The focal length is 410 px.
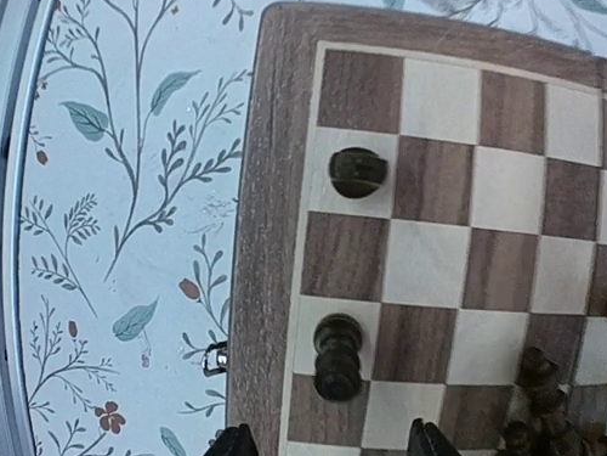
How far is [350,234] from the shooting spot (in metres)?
0.147

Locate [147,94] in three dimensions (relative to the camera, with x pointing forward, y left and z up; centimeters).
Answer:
(17.6, 7.3, 6.2)

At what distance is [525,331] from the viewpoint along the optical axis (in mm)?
143

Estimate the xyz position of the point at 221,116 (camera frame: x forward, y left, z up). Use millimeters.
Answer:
(174, 36, 49)

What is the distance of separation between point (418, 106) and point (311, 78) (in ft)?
0.133

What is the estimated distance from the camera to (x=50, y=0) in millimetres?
179

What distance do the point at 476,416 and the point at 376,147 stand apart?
0.113m

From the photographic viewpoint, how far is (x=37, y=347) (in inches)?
7.26

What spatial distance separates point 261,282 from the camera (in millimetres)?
150

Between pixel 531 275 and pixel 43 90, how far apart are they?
0.245m

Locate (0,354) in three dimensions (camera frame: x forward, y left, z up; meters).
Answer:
(0.187, 0.175, -0.071)

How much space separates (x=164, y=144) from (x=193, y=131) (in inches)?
0.58

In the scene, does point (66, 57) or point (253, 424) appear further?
point (66, 57)

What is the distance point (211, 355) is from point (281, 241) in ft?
0.224

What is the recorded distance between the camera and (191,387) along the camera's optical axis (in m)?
0.179

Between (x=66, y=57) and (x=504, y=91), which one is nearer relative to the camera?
(x=504, y=91)

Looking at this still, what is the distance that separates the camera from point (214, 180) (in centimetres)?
17.5

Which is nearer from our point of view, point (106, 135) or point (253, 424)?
point (253, 424)

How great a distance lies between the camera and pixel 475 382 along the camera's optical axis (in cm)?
14.5

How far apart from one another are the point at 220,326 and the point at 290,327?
4.2cm

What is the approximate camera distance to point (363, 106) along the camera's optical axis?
0.476 feet
